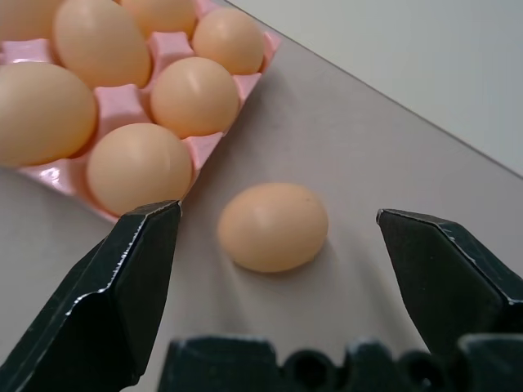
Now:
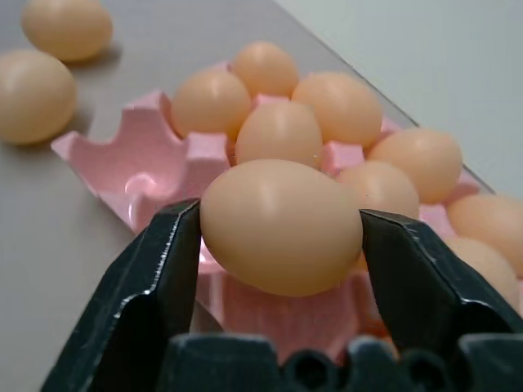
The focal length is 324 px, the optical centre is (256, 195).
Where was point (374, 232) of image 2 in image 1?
on the gripper
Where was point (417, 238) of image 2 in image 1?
on the gripper
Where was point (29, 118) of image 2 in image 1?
out of view
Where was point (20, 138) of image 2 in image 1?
out of view
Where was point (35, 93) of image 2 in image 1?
out of view
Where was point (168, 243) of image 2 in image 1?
on the gripper
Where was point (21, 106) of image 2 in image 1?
out of view
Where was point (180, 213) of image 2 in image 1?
on the gripper
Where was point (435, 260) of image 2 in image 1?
on the gripper
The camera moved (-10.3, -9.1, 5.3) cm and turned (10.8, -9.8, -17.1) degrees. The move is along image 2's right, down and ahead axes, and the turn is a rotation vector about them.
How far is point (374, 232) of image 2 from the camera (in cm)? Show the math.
Match in image 1: it moves with the camera, so can't triangulate
Estimated depth: about 9.1 cm
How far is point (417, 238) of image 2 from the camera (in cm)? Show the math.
Match in image 1: it moves with the camera, so can't triangulate
Estimated depth: about 7.2 cm
